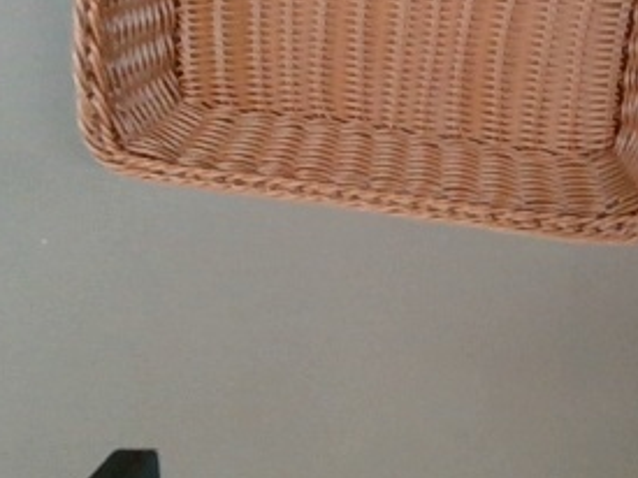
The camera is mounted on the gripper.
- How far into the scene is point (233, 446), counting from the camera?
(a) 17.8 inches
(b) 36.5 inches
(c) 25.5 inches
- (c)
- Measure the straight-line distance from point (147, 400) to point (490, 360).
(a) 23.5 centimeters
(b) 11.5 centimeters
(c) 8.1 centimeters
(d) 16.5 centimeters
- (a)
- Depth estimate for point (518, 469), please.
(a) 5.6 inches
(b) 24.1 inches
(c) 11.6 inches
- (b)
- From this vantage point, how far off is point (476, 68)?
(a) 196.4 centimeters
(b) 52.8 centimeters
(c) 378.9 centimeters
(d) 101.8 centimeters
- (b)
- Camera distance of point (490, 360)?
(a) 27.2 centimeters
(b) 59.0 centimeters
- (b)
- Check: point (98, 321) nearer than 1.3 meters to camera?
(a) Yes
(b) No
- (a)
